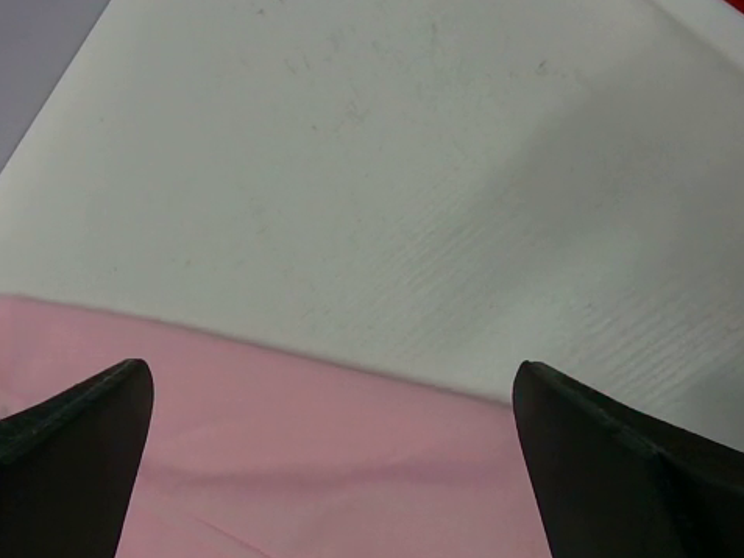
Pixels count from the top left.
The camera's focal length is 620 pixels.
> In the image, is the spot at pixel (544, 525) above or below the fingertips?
In the image, the spot at pixel (544, 525) is below the fingertips.
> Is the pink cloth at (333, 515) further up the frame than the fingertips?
No.
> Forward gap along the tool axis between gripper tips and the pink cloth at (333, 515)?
30 mm from the fingertips.
